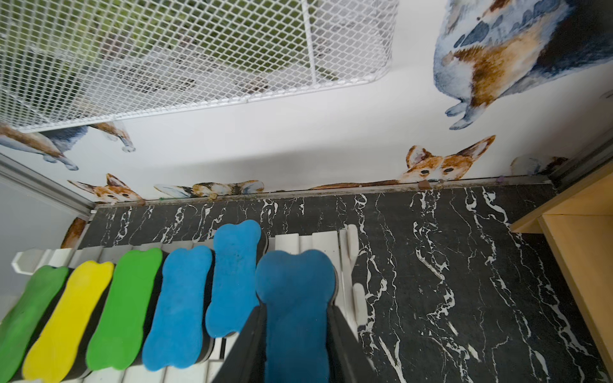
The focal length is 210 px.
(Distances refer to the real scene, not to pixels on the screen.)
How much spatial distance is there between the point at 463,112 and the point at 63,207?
3.232 feet

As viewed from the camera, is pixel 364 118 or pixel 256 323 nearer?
pixel 256 323

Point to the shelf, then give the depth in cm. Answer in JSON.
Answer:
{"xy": [318, 242], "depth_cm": 17.0}

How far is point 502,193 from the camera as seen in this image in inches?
17.20

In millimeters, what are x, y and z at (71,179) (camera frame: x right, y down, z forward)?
(-600, -38, 570)

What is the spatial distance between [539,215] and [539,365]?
205 mm

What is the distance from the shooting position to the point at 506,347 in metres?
0.327

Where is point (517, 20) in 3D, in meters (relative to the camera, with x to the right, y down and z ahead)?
(0.257, -0.189, 0.251)

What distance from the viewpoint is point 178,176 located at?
54.5 centimetres

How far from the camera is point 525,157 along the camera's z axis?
42.7cm

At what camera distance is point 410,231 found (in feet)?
1.423

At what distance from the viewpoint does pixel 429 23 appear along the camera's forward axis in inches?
10.14

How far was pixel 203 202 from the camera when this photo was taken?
1.866 feet

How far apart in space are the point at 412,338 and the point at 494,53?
0.404 m

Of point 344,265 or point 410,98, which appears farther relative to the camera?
point 410,98

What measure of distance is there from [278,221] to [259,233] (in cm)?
33.7

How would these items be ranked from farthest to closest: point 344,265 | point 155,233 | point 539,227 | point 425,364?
point 155,233 > point 539,227 > point 425,364 > point 344,265

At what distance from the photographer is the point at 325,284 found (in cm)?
9.0
